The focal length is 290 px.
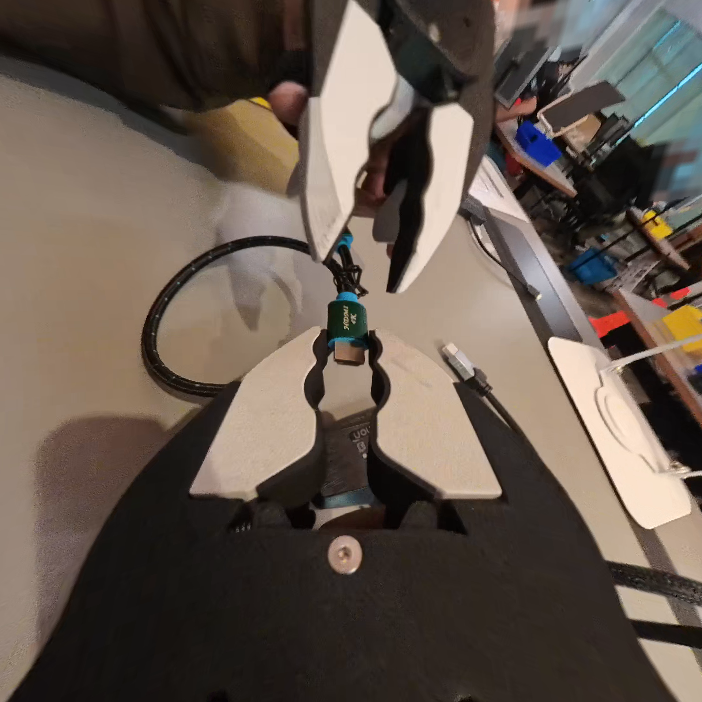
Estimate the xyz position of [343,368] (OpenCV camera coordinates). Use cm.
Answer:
(-0.6, 1.3, 22.2)

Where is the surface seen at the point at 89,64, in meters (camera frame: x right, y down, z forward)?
(-0.182, -0.199, 0.205)

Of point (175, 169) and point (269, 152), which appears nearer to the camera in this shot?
point (175, 169)

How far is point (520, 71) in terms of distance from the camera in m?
1.56

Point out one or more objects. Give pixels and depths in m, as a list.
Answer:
- grey laptop (532,258): 0.523 m
- table (95,300): 0.165 m
- silver plug (461,364): 0.270 m

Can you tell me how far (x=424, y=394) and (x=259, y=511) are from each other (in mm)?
54

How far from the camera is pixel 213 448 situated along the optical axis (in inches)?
2.86

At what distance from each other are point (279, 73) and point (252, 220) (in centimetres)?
12.7

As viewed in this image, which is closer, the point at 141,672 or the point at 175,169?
the point at 141,672

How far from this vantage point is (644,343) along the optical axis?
4.085ft

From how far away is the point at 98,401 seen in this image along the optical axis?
144 millimetres

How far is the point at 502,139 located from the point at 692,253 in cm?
433.0

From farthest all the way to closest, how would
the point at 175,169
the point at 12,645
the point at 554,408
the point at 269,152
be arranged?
the point at 554,408 > the point at 269,152 > the point at 175,169 > the point at 12,645

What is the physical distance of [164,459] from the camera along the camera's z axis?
70mm

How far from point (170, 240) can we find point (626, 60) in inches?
305.06

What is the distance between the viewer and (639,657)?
42 millimetres

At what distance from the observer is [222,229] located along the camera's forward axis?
23.1cm

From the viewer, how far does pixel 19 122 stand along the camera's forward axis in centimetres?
19.5
